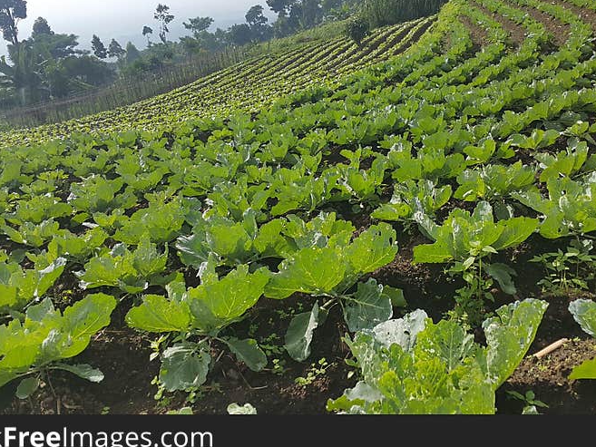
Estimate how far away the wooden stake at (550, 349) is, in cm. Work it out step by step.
Opposite edges: (534, 357), (568, 338)
Real span: about 17.5 cm
Span in the image = sqrt((568 - 534)^2 + (357 - 338)^2) = 39 px
Focal length: about 440 px
Distance from the camera = focal length * real span / span in the image = 440 * 17.5 / 39 = 197.4 cm
